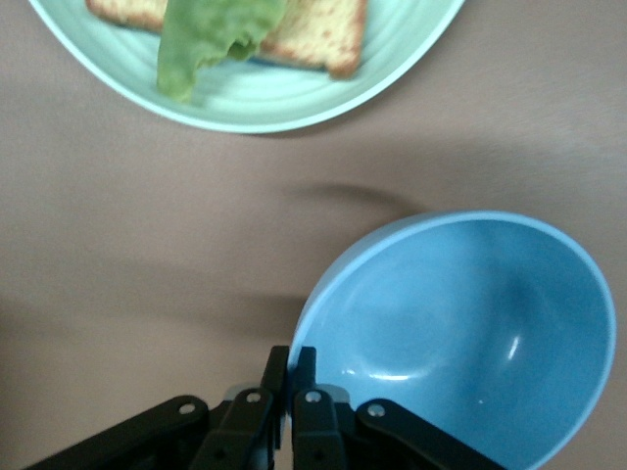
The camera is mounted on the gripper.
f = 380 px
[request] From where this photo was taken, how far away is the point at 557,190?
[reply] 195 mm
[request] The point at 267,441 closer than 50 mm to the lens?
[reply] no
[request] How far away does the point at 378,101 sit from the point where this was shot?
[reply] 186 mm
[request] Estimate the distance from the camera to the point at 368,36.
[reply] 172 mm
